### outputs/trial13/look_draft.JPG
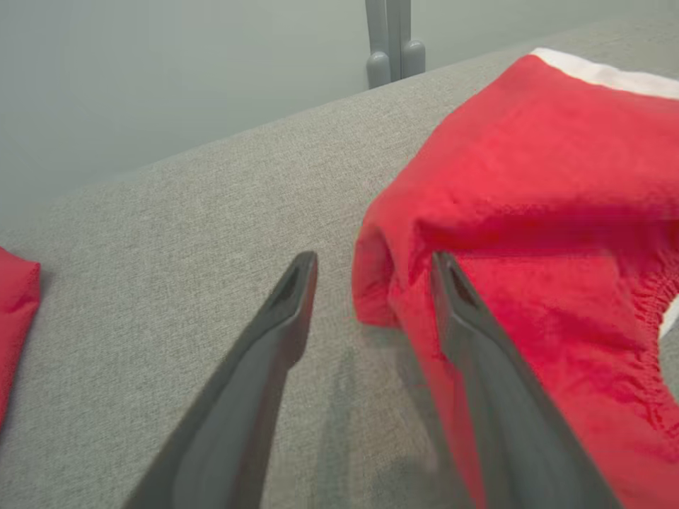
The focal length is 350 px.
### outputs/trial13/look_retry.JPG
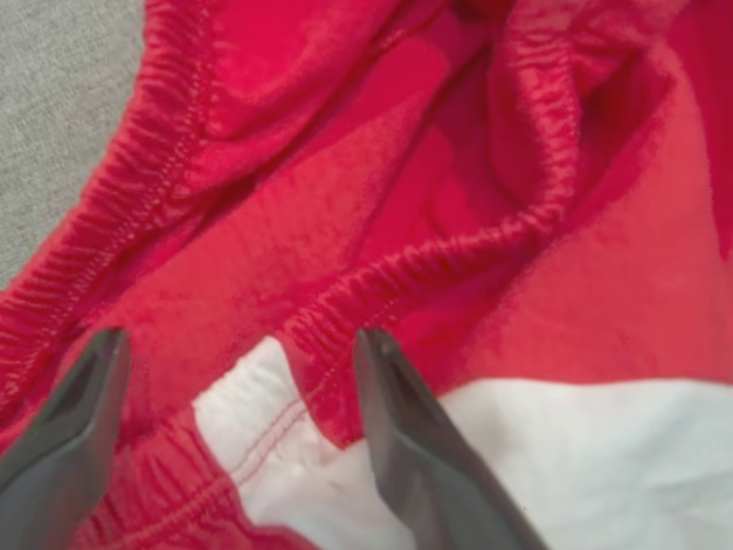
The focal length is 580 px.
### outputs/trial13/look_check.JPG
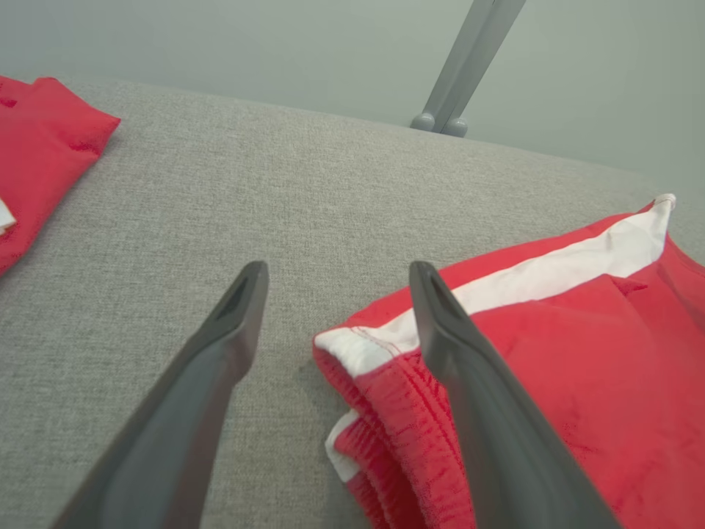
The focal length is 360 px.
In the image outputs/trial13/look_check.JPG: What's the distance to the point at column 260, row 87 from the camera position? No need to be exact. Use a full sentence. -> From the lens, the point at column 260, row 87 is about 21 inches away.
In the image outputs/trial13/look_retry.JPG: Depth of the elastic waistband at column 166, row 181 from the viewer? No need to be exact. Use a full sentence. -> The distance between the lens and the elastic waistband at column 166, row 181 is 4 inches.
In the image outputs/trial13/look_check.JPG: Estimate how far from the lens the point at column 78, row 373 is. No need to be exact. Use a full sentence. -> The range from the camera to the point at column 78, row 373 is 5 inches.
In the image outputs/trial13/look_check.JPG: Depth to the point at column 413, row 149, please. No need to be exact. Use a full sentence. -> Relative to the camera, the point at column 413, row 149 sits at a depth of 12 inches.
